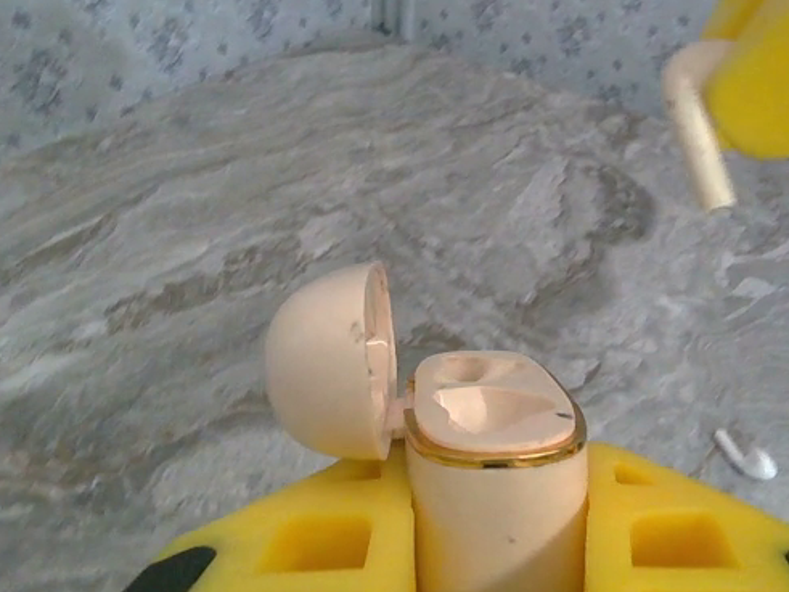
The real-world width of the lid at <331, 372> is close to 0.5 inches.
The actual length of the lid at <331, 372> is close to 0.8 inches.
